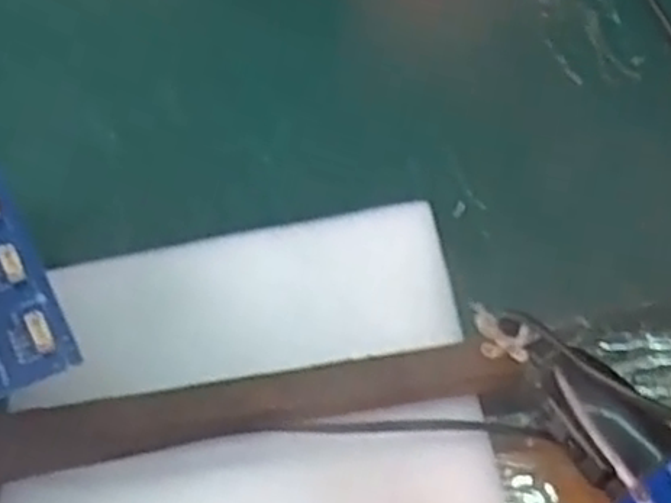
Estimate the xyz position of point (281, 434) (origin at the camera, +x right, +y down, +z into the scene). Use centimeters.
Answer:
(-2.2, 8.0, 42.3)

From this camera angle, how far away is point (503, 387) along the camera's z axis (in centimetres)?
42.6

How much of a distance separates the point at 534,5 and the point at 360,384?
0.286m

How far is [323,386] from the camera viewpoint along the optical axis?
42.8 centimetres

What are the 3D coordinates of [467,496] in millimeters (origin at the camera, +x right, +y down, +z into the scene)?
(56, 103, 395)

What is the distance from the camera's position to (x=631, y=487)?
36.8 centimetres

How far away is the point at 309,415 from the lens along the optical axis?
41.9cm

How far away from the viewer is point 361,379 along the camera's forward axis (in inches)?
16.83

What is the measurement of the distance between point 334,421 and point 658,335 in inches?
6.33

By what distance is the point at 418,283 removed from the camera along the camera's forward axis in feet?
1.506

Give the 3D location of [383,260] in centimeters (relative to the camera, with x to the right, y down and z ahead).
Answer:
(2.4, 0.4, 46.4)

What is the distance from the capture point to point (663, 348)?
0.436m

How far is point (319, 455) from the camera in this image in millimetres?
417

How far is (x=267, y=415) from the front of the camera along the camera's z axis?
42.0cm
